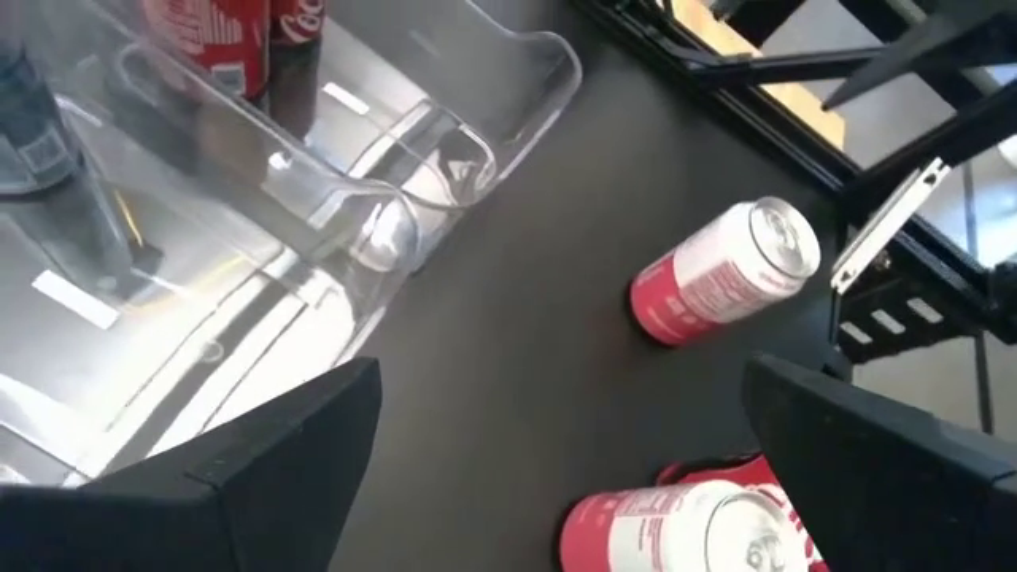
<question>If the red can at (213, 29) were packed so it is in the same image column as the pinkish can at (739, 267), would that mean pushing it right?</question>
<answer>Yes.</answer>
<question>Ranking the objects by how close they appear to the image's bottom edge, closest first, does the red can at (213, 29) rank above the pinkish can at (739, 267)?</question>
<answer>No.</answer>
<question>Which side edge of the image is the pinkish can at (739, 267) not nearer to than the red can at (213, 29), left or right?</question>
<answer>Left.</answer>
